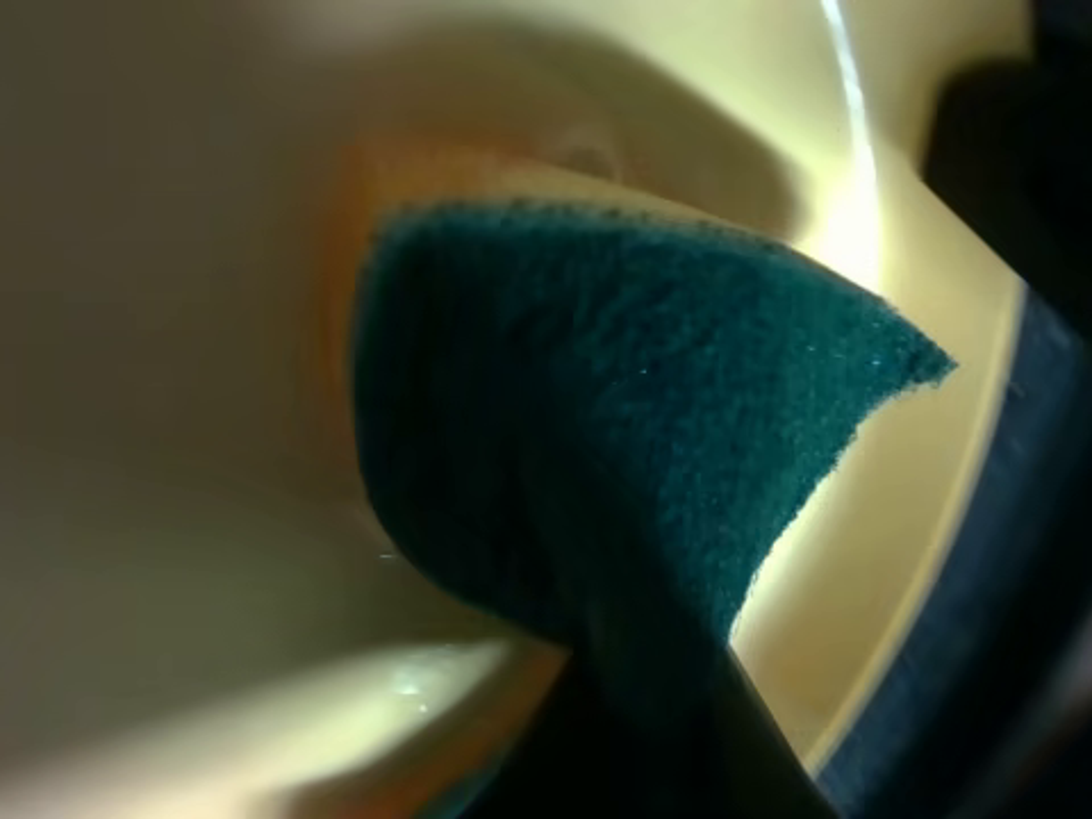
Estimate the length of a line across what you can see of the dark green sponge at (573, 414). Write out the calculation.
Physical size ≈ 5.7 cm
Edges: (442, 583), (720, 229)
Apparent size = √((720 − 442)² + (583 − 229)²) = 450 px
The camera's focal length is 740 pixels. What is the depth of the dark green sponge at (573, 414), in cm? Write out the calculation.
Distance = focal length × physical size / apparent size = 740 × 5.7 / 450 = 9.4 cm
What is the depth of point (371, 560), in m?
0.098
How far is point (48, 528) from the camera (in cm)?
6.6
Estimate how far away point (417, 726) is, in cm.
10.8
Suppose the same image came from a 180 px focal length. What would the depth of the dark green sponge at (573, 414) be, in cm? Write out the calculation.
Distance = focal length × physical size / apparent size = 180 × 5.7 / 450 = 2.3 cm
